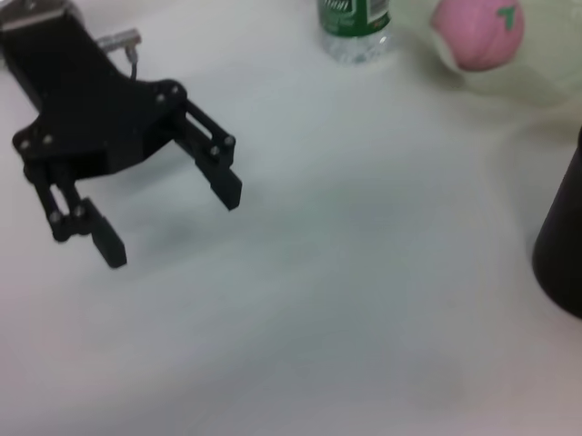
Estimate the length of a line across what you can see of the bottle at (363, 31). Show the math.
Real size ≈ 5.4 cm
Edge pixels: (322, 31), (389, 31)
Size in the image = 389 − 322 = 67 px
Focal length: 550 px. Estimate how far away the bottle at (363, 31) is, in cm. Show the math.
Distance = focal length × real size / size in the image = 550 × 5.4 / 67 = 44.3 cm
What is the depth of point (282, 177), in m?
0.403
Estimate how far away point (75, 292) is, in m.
0.369
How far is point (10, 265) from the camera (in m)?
0.389
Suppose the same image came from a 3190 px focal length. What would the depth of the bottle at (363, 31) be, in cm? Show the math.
Distance = focal length × real size / size in the image = 3190 × 5.4 / 67 = 257.1 cm
